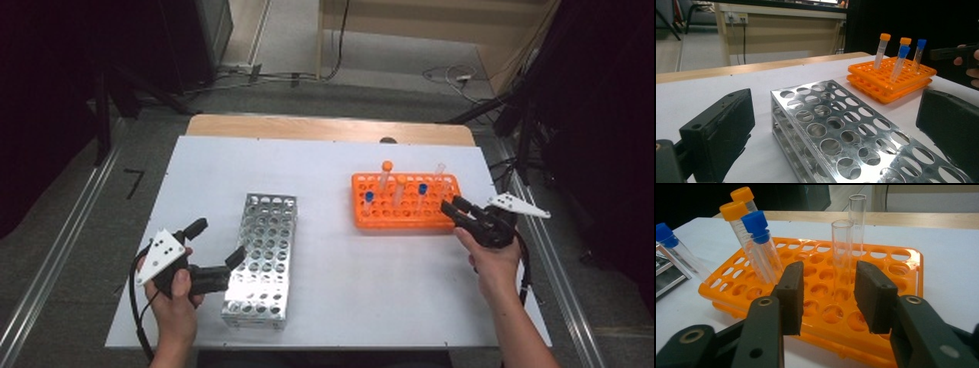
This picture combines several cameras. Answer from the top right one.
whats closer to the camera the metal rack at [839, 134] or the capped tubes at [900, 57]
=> the metal rack
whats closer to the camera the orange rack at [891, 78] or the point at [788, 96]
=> the point at [788, 96]
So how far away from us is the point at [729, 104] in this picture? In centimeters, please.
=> 7 cm
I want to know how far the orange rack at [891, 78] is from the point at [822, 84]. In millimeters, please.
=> 169 mm
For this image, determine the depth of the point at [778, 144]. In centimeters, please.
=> 23 cm
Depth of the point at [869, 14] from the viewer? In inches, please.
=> 55 in
